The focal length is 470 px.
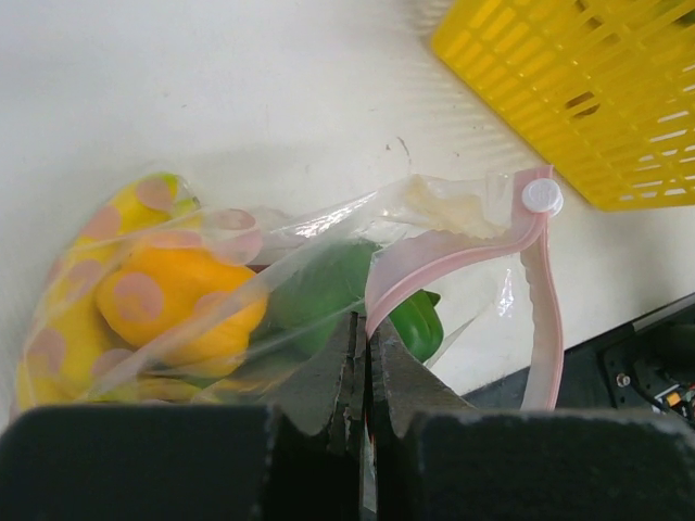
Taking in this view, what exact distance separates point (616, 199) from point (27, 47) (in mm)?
508

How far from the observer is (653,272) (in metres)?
0.51

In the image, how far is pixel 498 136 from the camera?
1.487 ft

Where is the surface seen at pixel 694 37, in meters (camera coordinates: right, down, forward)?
(0.206, -0.133, 0.267)

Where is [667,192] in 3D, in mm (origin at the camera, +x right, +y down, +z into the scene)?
(286, -61, 403)

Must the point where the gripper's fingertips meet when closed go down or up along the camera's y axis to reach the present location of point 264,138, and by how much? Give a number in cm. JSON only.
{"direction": "up", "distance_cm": 11.9}

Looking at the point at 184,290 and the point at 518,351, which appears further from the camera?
the point at 518,351

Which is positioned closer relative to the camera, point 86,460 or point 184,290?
point 86,460

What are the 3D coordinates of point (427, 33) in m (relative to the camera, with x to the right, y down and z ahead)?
(0.075, -0.214, 0.438)

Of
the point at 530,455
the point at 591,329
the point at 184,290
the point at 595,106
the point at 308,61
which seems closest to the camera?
the point at 530,455

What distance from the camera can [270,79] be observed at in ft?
1.29

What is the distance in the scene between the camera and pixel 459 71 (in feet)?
1.39

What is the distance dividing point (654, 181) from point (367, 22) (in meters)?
0.29

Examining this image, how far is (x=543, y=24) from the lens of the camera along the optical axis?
32.6 cm

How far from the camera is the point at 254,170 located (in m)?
0.38

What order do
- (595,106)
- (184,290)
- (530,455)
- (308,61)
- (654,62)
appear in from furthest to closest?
(308,61), (595,106), (654,62), (184,290), (530,455)

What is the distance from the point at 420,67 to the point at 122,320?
334 mm

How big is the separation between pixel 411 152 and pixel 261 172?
13.6 cm

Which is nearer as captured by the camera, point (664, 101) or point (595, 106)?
point (664, 101)

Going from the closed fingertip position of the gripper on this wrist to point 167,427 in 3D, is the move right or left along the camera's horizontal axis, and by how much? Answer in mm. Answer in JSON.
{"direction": "left", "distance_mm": 19}

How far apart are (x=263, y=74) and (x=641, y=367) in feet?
1.54

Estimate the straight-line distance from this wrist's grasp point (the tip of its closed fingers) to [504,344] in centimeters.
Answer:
32.7

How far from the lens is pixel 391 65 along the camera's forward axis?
42.6 cm

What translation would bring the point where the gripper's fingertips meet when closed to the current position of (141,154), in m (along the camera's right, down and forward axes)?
(-0.161, -0.099, 0.213)

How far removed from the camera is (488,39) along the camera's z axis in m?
0.37

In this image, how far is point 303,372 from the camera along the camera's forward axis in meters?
0.10

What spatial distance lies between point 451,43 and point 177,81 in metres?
0.23
